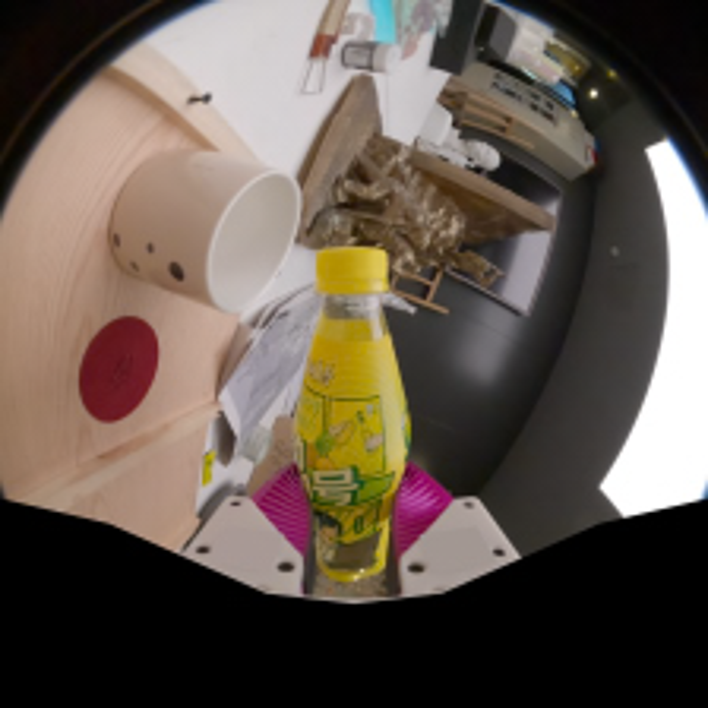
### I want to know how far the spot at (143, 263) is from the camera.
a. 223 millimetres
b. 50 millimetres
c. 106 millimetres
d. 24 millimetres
c. 106 millimetres

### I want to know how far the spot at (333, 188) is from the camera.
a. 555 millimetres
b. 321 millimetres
b. 321 millimetres

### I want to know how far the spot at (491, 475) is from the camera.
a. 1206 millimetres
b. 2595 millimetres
b. 2595 millimetres

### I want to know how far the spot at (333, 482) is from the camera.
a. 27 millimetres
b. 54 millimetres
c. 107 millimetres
c. 107 millimetres

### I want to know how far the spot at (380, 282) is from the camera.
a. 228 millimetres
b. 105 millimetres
b. 105 millimetres

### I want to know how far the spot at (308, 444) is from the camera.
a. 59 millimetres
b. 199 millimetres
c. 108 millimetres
c. 108 millimetres

